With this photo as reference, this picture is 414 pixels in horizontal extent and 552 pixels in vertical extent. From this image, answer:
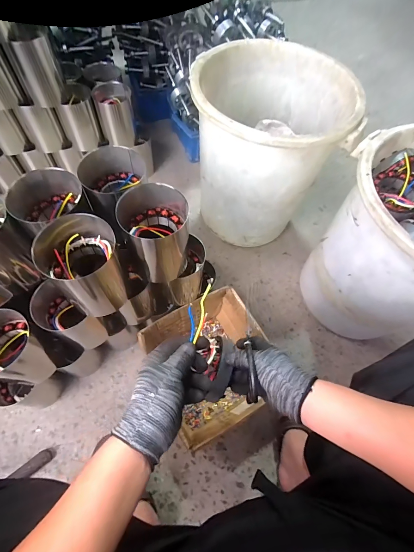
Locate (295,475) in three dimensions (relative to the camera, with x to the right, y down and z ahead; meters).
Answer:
(0.196, 0.444, 0.626)

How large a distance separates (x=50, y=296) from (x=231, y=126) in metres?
0.536

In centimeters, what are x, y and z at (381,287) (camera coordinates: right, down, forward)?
(38.1, 2.5, 61.1)

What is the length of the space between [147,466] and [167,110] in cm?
128.3

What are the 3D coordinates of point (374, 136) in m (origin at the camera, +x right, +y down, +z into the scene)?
(0.370, -0.308, 0.618)

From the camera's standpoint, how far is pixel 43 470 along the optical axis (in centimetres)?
67.1

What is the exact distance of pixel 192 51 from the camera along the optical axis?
0.895 m

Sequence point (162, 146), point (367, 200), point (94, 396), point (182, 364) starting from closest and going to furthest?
point (182, 364), point (367, 200), point (94, 396), point (162, 146)

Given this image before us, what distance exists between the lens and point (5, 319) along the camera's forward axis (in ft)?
1.934

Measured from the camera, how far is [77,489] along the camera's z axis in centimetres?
27.0

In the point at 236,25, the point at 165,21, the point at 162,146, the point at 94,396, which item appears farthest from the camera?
the point at 162,146

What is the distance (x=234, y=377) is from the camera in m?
0.496

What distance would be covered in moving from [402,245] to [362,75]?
1.802 m

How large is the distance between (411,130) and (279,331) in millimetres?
614

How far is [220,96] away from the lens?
0.829 metres

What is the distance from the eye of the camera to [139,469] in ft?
0.960

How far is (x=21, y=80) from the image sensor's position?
0.775 metres

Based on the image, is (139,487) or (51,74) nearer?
(139,487)

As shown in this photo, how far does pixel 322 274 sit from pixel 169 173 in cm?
76.9

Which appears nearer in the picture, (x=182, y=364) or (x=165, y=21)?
(x=182, y=364)

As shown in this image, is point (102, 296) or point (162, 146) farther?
point (162, 146)

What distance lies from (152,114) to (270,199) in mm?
811

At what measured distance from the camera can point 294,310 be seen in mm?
926
